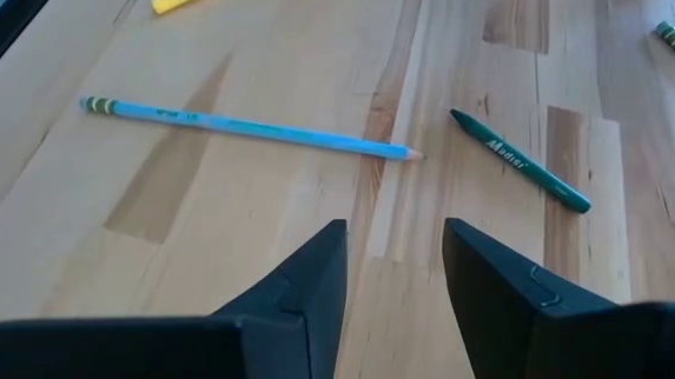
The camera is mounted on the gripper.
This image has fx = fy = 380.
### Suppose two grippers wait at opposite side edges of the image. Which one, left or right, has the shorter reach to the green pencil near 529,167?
right

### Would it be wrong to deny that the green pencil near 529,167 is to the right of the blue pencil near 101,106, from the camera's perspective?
yes

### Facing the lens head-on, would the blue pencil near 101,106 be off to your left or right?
right

